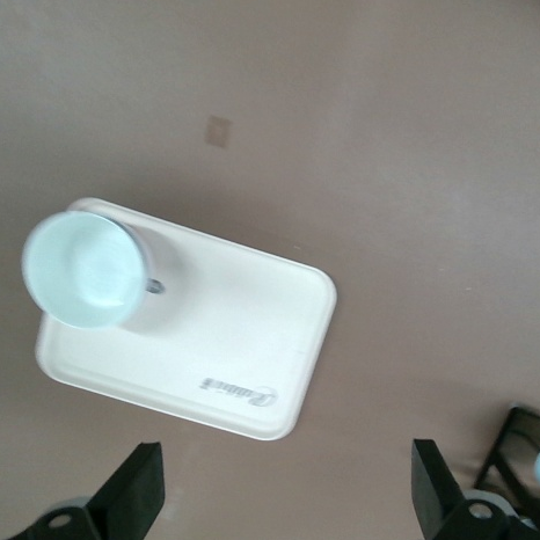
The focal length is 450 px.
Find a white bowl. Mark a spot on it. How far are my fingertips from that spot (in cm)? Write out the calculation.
Where the fingertips would meet: at (289, 451), depth ~ 16.4 cm
White bowl: at (82, 269), depth ~ 48.2 cm
Ahead = object depth - fingertip depth = 48.2 - 16.4 = 31.8 cm
Right of the fingertips ~ -24.3 cm
Down from the fingertips ~ -7.6 cm
Total distance = sqrt(ahead**2 + right**2 + down**2) = sqrt(31.8**2 + (-24.3)**2 + (-7.6)**2) = 40.7 cm
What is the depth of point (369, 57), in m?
0.46
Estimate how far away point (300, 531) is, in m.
0.57
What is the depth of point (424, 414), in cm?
54.2
